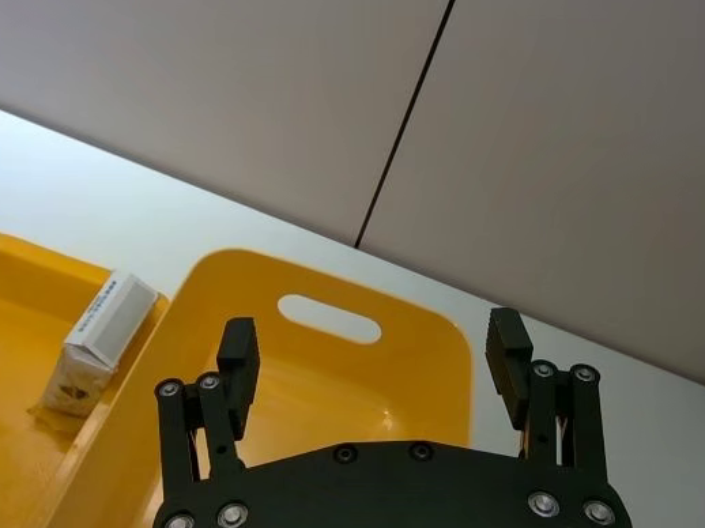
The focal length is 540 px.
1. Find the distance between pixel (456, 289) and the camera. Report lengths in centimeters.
About 52.5 cm
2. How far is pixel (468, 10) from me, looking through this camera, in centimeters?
About 33.5 cm
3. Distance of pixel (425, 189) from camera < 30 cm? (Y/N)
N
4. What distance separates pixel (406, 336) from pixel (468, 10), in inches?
About 8.8 in
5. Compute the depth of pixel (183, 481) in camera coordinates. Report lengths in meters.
About 0.128 m
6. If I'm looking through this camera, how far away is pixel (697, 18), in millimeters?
About 300 mm
